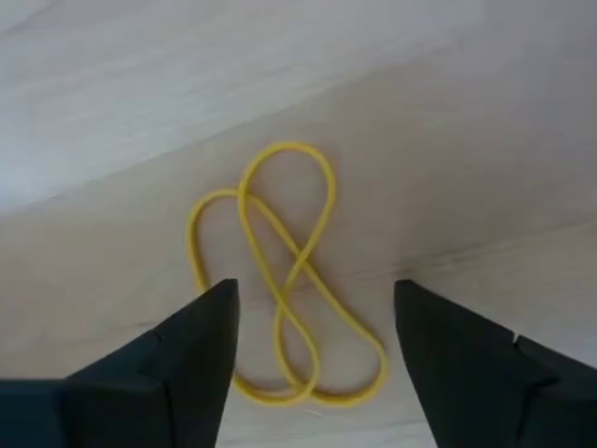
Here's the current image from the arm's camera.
Range to the spot at pixel x=457, y=240 (cm)? 9.6
How far away from the viewer does the spot at pixel x=4, y=334 sit (cm)? 12.9
Estimate the distance that separates the spot at pixel x=307, y=49 and the spot at pixel x=457, y=240. Measure in cm. 5.6
Which is nearer to the camera, would you say: the spot at pixel x=294, y=403 or the spot at pixel x=307, y=49? spot at pixel x=307, y=49
Tell me the distance from the viewpoint to the spot at pixel x=174, y=90. Measure in cm. 9.9
how far away is the spot at pixel x=540, y=259 from the camera in this shot
Measure in cm. 9.4
distance from the spot at pixel x=540, y=259 to the spot at pixel x=294, y=403 (cm)? 7.3
How far from the camera would you say the spot at pixel x=246, y=332 is (cm)? 11.2
